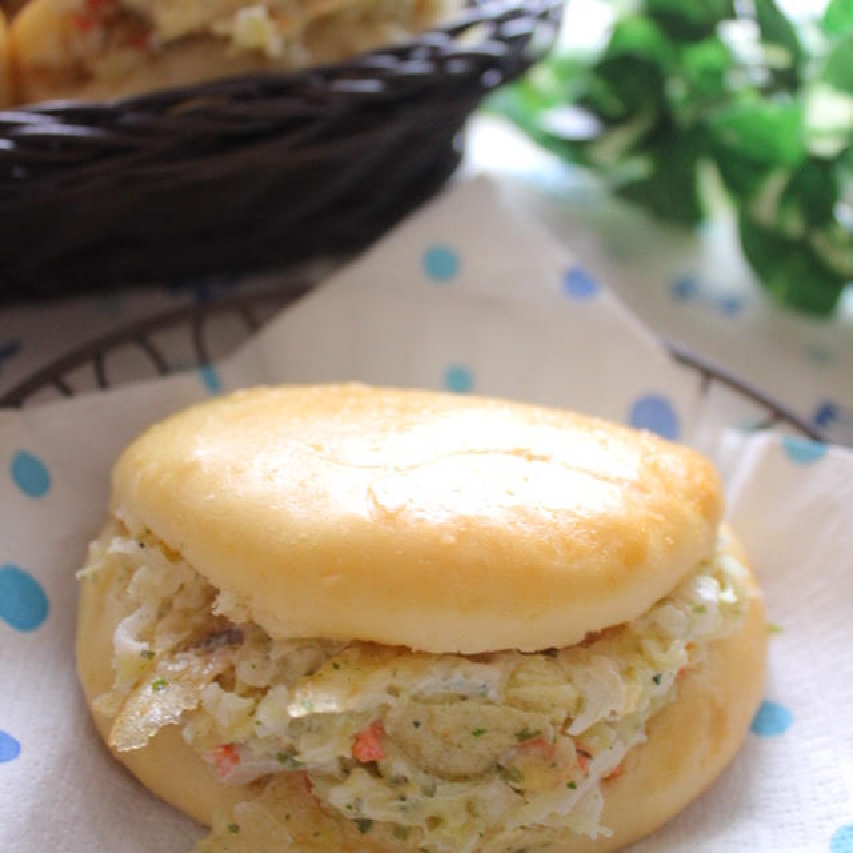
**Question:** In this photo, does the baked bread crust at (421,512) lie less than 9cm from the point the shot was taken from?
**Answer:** no

